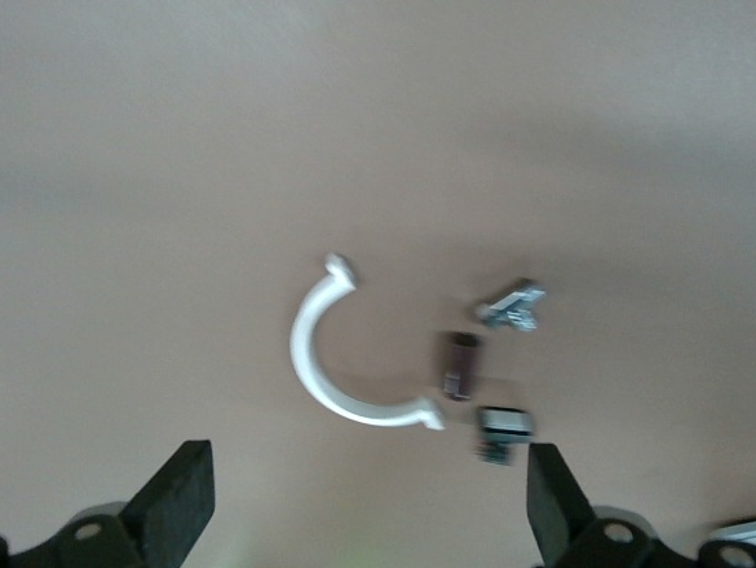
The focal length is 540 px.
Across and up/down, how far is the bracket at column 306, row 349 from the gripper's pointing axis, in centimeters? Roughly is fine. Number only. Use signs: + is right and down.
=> -8, 4
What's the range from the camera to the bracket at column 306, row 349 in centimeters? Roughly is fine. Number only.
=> 51
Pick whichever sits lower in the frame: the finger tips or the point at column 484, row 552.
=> the point at column 484, row 552
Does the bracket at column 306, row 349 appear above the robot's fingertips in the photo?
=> yes
